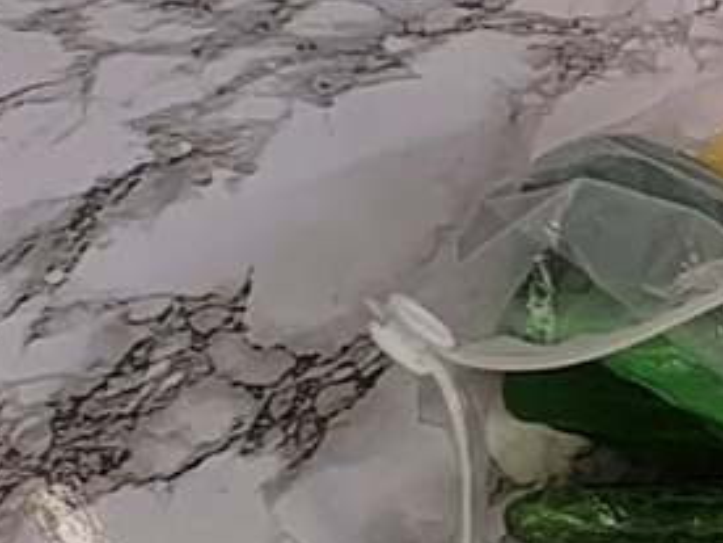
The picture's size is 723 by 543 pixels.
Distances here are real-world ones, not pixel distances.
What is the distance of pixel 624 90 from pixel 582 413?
186 millimetres

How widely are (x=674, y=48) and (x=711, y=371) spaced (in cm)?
24.9

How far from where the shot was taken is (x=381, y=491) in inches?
9.57

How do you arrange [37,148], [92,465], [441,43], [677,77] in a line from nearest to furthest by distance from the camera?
[92,465] < [37,148] < [441,43] < [677,77]

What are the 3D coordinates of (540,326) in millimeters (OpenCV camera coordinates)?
(41, 13, 199)

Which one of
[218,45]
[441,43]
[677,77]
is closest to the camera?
[218,45]

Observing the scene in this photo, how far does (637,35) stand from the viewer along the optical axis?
0.409 m

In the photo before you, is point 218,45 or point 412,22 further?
point 412,22

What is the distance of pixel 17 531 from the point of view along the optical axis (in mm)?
211

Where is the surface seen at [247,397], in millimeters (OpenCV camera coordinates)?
(-33, 35, 249)

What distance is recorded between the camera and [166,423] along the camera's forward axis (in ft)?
0.783

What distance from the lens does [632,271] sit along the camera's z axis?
185 mm

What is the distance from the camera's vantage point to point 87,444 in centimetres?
22.9

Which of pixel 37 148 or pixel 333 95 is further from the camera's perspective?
pixel 333 95

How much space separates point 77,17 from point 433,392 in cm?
19.3

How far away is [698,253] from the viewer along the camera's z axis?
0.177 metres

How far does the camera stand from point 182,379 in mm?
248

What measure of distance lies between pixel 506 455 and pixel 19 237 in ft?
0.535

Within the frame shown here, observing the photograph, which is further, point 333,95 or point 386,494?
point 333,95

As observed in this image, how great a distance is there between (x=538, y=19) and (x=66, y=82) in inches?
8.36

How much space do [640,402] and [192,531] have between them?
129 millimetres

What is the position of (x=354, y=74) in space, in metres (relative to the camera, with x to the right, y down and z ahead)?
(-0.003, -0.075, 0.335)

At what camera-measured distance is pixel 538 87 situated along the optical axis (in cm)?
36.2
